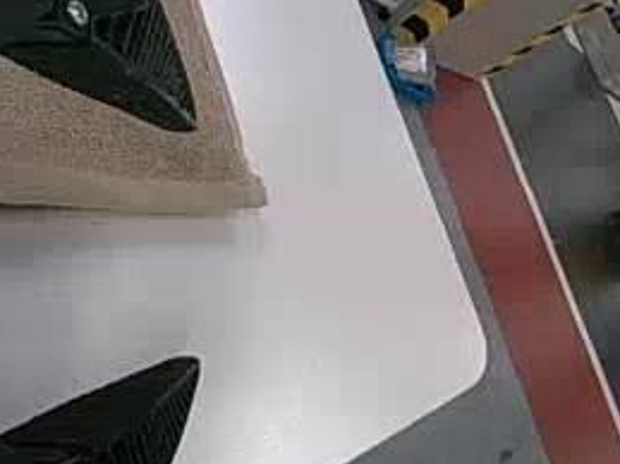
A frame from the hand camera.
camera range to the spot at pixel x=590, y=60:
5.79 meters
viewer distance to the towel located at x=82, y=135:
0.24 meters
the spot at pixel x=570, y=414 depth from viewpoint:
2.16 meters
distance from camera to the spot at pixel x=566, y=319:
2.52 meters
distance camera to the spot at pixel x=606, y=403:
2.47 meters
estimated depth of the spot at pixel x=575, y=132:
4.10 meters
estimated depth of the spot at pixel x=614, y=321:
3.02 meters
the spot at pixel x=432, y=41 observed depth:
2.36 meters
